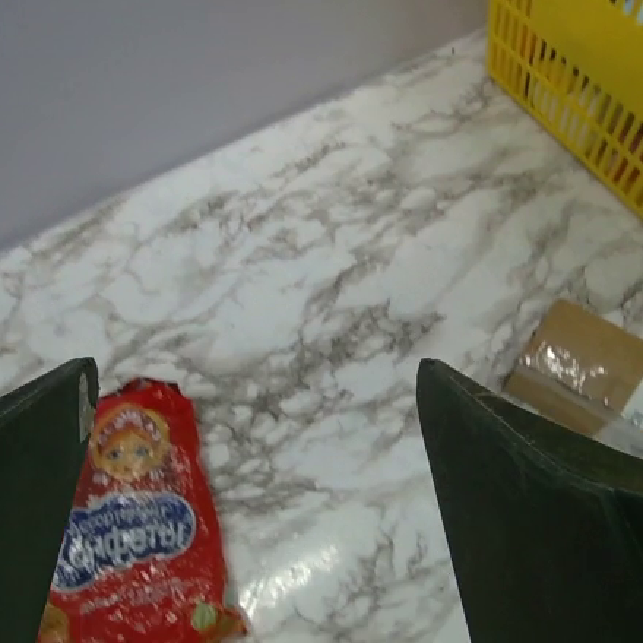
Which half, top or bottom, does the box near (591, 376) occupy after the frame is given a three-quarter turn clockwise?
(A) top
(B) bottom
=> A
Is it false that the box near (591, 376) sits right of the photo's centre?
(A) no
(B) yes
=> A
